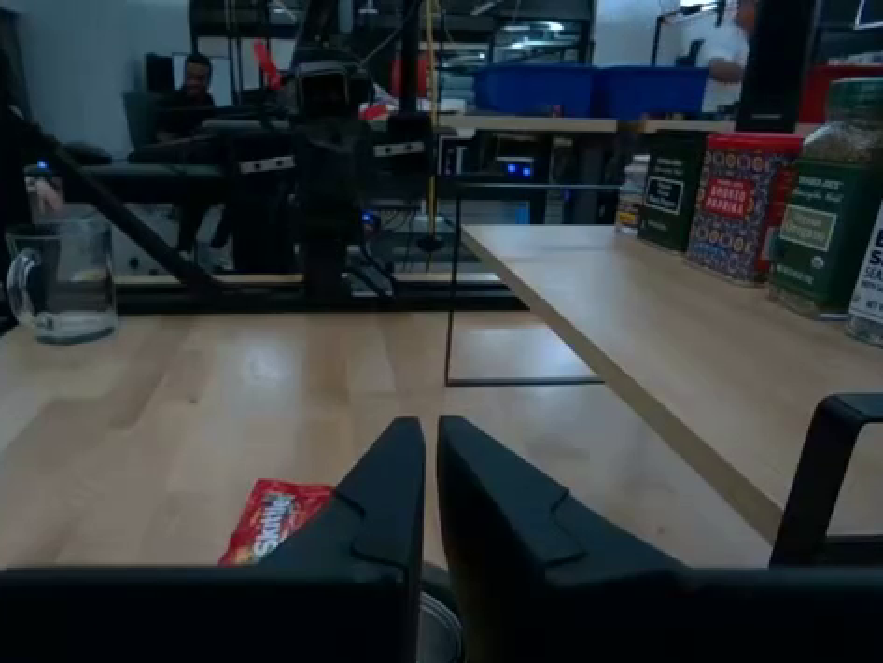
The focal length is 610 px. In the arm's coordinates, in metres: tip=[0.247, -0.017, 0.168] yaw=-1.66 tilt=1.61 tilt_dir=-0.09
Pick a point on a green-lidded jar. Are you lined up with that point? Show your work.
Green-lidded jar: at (878, 105)
Where the gripper would land if it went straight down: below the image
Error right in the image ≈ 0.206 m
Error up in the image ≈ 0.182 m
Image right, in the arm's axes = (cos(yaw), sin(yaw)) = (cos(-1.66), sin(-1.66)) = (-0.089, -0.996)
Image up, in the arm's axes = (-sin(yaw), cos(yaw)) = (0.996, -0.089)
Move = error right * image right + error up * image up = 0.206 * (-0.089, -0.996) + 0.182 * (0.996, -0.089) = (0.163, -0.221) m
Target = tip + move = (0.247, -0.017) + (0.163, -0.221) = (0.410, -0.238) m
Distance to move = sqrt(0.163^2 + (-0.221)^2) = 0.275 m
Lined up (within 0.02 m)? 0.275 >= 0.02, so no
